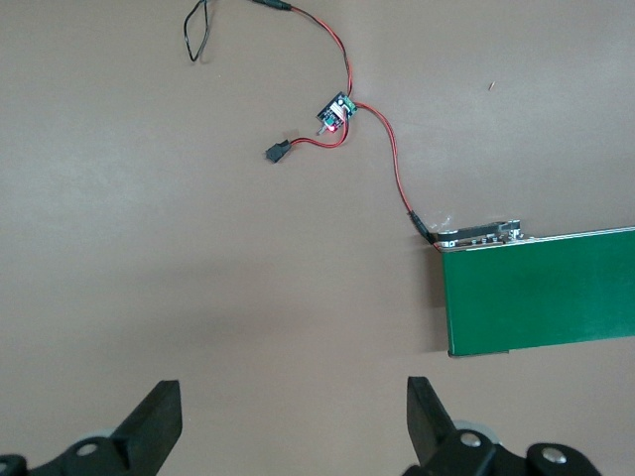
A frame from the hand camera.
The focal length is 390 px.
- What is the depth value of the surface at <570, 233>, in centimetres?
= 57.5
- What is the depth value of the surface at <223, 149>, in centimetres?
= 57.1
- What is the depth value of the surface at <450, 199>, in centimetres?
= 57.4
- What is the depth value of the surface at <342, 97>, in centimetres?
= 54.7
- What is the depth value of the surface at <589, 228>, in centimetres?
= 57.4
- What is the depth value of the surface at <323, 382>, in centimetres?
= 61.8
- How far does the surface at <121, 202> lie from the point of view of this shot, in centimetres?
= 58.5
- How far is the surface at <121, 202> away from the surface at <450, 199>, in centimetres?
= 50.0
